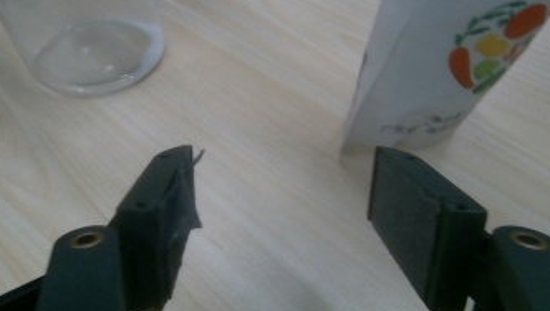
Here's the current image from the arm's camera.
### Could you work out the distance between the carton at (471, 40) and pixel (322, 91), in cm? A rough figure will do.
9

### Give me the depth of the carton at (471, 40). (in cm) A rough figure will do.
13

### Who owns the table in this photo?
I can't tell from the photo who owns it.

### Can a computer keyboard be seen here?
No, there isn't one.

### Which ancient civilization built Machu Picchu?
Machu Picchu was built by the Inca in the fifteenth century.

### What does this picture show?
Two dark gripper jaws are open over a pale wood-grain surface, with a clear round container at the upper left and a white carton with fruit printed on it at the upper right.

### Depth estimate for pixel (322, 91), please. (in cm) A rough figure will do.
21

